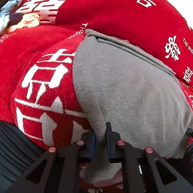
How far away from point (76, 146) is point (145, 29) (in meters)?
0.59

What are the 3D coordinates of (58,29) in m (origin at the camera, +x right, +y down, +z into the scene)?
(-0.190, -0.336, 0.338)

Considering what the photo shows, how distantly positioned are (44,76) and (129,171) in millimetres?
156

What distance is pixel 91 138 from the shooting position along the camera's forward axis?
8.1 cm

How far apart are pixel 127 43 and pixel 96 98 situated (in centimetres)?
25.8

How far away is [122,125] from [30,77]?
0.16 m

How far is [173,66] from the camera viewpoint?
474 mm

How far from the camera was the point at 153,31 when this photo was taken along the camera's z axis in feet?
1.18

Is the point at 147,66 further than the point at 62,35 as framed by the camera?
No

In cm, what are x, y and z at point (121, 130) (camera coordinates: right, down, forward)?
(3.3, 4.4, 11.2)

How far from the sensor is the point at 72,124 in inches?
4.62

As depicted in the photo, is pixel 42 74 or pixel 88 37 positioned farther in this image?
pixel 88 37

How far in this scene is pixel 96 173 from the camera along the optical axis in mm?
90

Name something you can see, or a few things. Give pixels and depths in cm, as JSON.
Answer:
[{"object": "grey knit garment", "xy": [130, 92], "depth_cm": 14.5}, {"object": "red sofa cover", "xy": [26, 62], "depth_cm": 13.9}]

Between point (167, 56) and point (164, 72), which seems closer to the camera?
point (164, 72)

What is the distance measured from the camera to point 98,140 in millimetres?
93

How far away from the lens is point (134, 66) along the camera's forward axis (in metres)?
0.20

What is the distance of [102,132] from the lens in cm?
9.6
